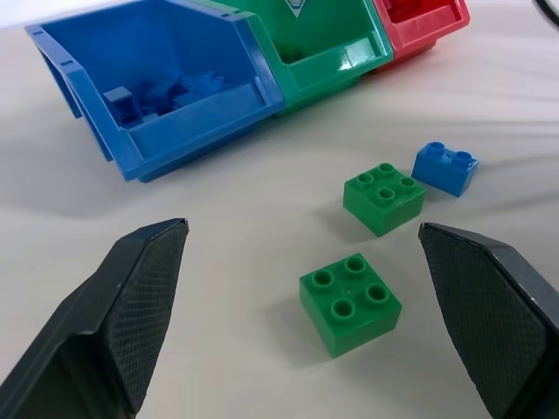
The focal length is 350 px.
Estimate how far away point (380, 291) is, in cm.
14.1
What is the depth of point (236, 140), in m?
0.26
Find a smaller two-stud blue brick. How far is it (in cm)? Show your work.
Location: (447, 166)
Edges: (417, 155), (471, 178)
Span in pixels = √((471 − 417)² + (178 − 155)²) = 59 px
Physical span ≈ 3.3 cm
Distance from the camera = focal length × physical span / span in pixels = 350 × 3.3 / 59 = 19.6 cm
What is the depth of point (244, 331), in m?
0.15
